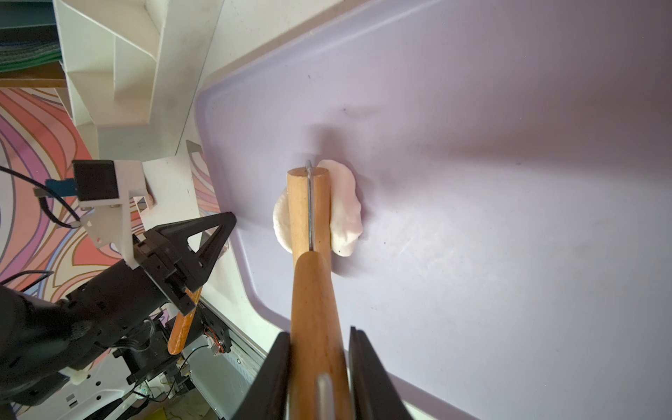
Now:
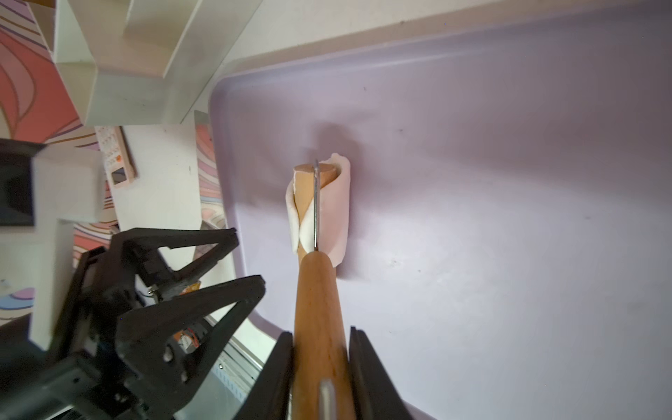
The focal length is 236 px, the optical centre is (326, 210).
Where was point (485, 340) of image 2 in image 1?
[414, 306]
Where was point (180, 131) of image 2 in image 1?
[177, 161]
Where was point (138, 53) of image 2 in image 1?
[127, 109]
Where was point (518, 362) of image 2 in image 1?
[441, 322]
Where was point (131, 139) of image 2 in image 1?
[146, 172]
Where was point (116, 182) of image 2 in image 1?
[141, 210]
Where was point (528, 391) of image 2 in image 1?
[455, 347]
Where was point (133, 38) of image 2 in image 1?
[122, 98]
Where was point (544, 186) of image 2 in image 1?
[419, 167]
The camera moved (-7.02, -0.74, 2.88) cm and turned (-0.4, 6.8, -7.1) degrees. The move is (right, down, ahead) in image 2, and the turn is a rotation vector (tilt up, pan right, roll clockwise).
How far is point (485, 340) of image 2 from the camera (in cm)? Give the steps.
In image 1: (414, 306)
Lens distortion: small, but non-square pixels can throw off triangulation
Estimated depth ≈ 15.8 cm
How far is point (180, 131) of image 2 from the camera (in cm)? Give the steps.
In image 1: (177, 161)
Lens distortion: small
Corrected for the turn = (177, 161) rotated by (0.4, -6.8, 7.1) degrees = (142, 133)
Disparity in x = 142 - 180 = -38 px
Pixels from centre = 142 - 326 = -184 px
Depth = (focal length · move right - pixels from centre · move ahead) / disparity = (236 · (-7.02) - (-184) · 2.88) / (-38) = (-1656.72 - (-529.92)) / (-38) = -1126.8 / (-38) = 29.7 cm
